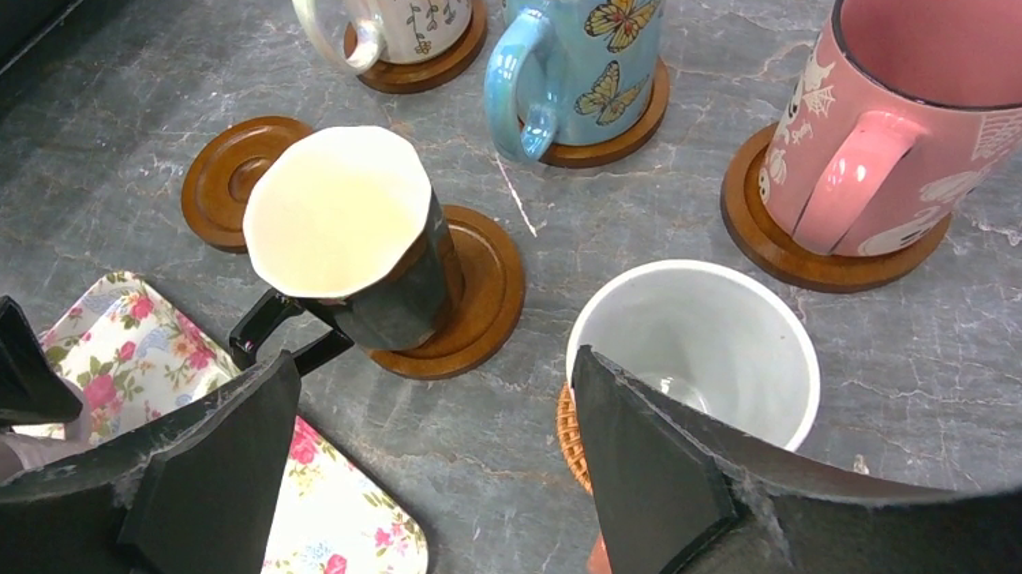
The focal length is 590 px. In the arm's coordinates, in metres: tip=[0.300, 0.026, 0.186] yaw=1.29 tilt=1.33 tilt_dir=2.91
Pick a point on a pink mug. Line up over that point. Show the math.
Pink mug: pixel (899, 126)
Going straight down, the gripper lands at: (504, 473)
Gap right in the picture ~ 0.161 m
Gap up in the picture ~ 0.098 m
Picture right, in the arm's axes = (cos(yaw), sin(yaw)) = (cos(1.29), sin(1.29)) = (0.277, 0.961)
Picture up, in the arm's axes = (-sin(yaw), cos(yaw)) = (-0.961, 0.277)
Move = gap right * picture right + gap up * picture up = 0.161 * (0.277, 0.961) + 0.098 * (-0.961, 0.277) = (-0.050, 0.182) m
New position = tip + move = (0.300, 0.026) + (-0.050, 0.182) = (0.250, 0.208) m
Length of the move = sqrt((-0.050)**2 + 0.182**2) = 0.189 m
Lined up before moving (within 0.02 m)? 0.189 >= 0.02, so no
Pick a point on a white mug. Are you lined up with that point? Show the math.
White mug: pixel (687, 322)
Going straight down, the gripper lands at: (504, 473)
Gap right in the picture ~ 0.086 m
Gap up in the picture ~ 0.048 m
Picture right, in the arm's axes = (cos(yaw), sin(yaw)) = (cos(1.29), sin(1.29)) = (0.277, 0.961)
Picture up, in the arm's axes = (-sin(yaw), cos(yaw)) = (-0.961, 0.277)
Move = gap right * picture right + gap up * picture up = 0.086 * (0.277, 0.961) + 0.048 * (-0.961, 0.277) = (-0.022, 0.096) m
New position = tip + move = (0.300, 0.026) + (-0.022, 0.096) = (0.278, 0.122) m
Length of the move = sqrt((-0.022)**2 + 0.096**2) = 0.098 m
Lined up (within 0.02 m)? 0.098 >= 0.02, so no
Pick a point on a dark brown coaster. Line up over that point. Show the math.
Dark brown coaster: pixel (393, 78)
Going straight down, the gripper lands at: (504, 473)
Gap right in the picture ~ -0.067 m
Gap up in the picture ~ 0.274 m
Picture right, in the arm's axes = (cos(yaw), sin(yaw)) = (cos(1.29), sin(1.29)) = (0.277, 0.961)
Picture up, in the arm's axes = (-sin(yaw), cos(yaw)) = (-0.961, 0.277)
Move = gap right * picture right + gap up * picture up = -0.067 * (0.277, 0.961) + 0.274 * (-0.961, 0.277) = (-0.282, 0.012) m
New position = tip + move = (0.300, 0.026) + (-0.282, 0.012) = (0.018, 0.038) m
Length of the move = sqrt((-0.282)**2 + 0.012**2) = 0.282 m
Lined up before moving (within 0.02 m)? 0.282 >= 0.02, so no
